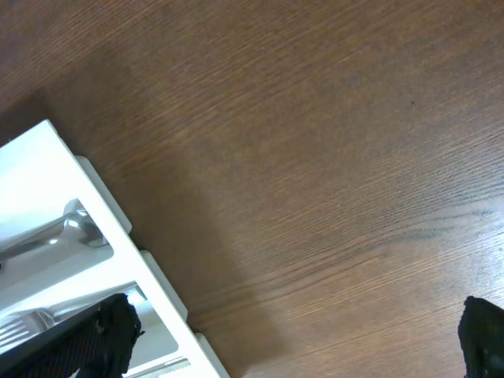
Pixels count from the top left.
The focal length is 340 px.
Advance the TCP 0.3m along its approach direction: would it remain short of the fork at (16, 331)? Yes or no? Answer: no
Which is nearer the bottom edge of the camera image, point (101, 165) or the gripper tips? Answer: the gripper tips
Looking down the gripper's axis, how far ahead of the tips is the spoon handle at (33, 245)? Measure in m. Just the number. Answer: 0.226
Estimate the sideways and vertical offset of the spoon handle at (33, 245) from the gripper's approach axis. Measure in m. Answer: 0.280 to the left, 0.132 down
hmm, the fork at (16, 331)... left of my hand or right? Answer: left
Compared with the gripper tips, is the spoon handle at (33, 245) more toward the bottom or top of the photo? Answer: top
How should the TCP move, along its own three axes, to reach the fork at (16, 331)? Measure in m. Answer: 0.317 to the left, 0.234 down, 0.205 forward
